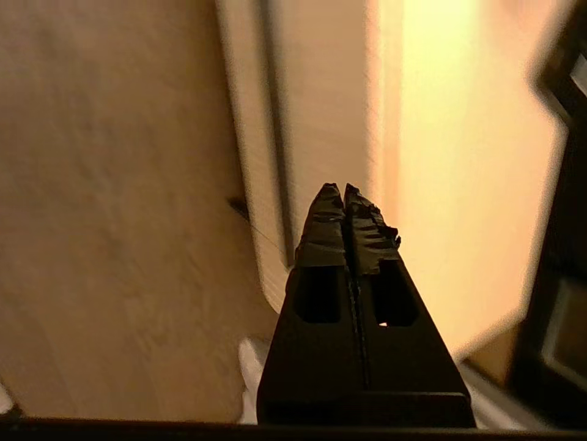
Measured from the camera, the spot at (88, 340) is 71.7 centimeters away.
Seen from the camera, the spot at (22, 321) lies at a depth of 64.6 centimeters.
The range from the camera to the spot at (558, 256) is 65.9 centimeters.
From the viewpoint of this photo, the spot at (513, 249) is 52.6 centimeters away.
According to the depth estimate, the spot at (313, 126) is 40.7 centimeters from the camera.
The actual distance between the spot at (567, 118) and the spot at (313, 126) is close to 31.0 centimeters.
